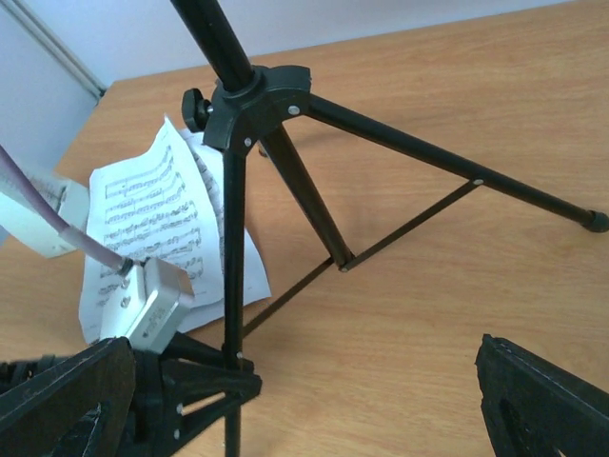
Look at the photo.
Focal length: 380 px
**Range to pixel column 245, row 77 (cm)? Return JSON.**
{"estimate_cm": 19.8}

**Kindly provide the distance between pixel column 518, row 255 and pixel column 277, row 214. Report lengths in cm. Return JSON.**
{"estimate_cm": 27.0}

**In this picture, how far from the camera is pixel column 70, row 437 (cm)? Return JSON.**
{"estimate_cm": 7.8}

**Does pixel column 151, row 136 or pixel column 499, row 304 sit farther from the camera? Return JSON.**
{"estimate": "pixel column 151, row 136"}

